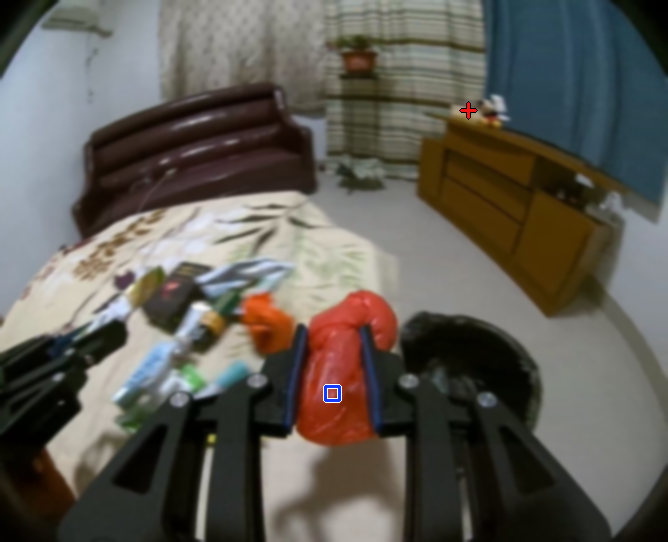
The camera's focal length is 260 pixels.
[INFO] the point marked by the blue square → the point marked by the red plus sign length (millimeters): 1715
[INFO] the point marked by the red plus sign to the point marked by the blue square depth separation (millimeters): 1112
